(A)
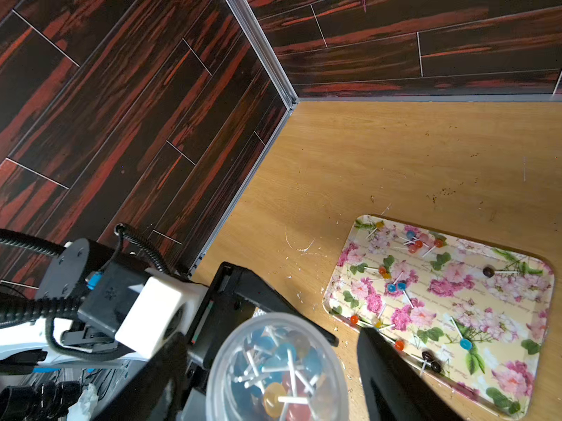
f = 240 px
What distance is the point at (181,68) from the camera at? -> 0.623 m.
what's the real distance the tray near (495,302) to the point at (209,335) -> 0.431 m.
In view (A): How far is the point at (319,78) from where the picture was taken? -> 0.756 m.
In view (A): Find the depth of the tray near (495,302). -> 0.375 m.
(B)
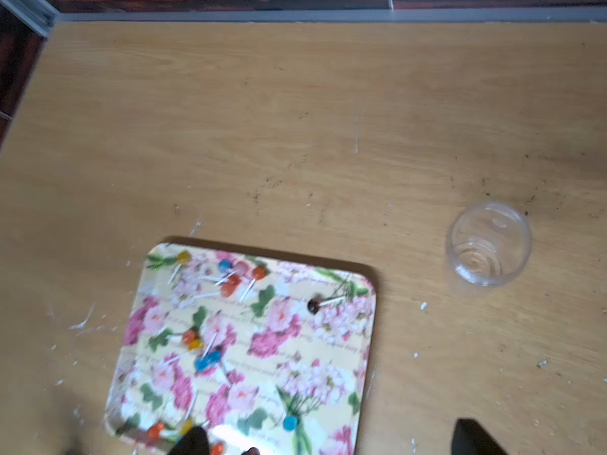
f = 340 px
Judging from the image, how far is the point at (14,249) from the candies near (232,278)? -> 0.402 m.
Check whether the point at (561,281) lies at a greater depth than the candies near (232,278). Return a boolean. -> False
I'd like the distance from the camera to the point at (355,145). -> 0.397 m.
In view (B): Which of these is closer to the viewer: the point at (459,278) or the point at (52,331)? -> The point at (459,278).
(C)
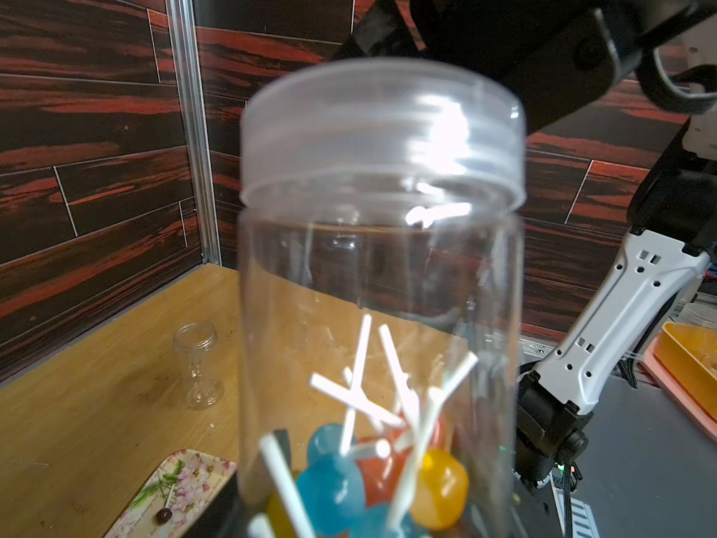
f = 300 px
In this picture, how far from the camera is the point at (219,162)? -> 0.721 m.
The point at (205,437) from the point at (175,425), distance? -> 0.048 m.
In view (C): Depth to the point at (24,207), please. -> 0.448 m.
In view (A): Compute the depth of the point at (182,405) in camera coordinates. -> 0.159 m.
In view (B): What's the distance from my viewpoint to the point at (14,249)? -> 0.561 m.
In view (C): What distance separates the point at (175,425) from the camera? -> 0.423 m.
